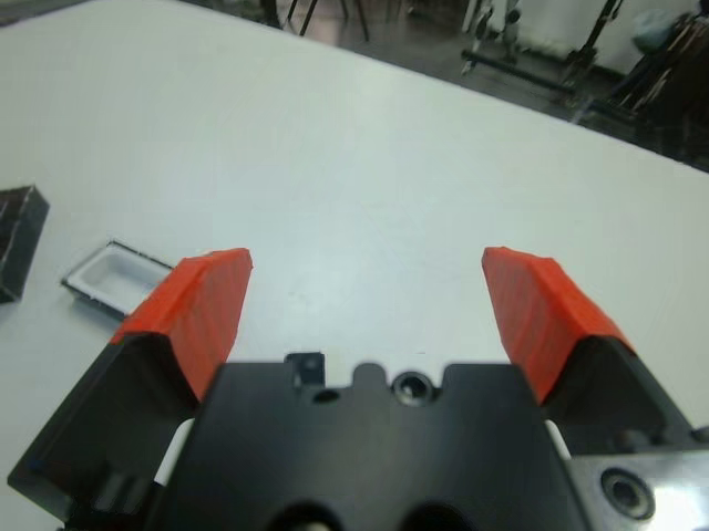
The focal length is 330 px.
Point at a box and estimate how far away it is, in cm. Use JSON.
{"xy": [114, 278], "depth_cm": 25.9}
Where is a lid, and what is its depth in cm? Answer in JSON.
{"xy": [19, 237], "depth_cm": 25.2}
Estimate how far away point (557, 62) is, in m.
2.66
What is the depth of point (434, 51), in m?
2.61
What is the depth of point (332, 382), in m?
0.23
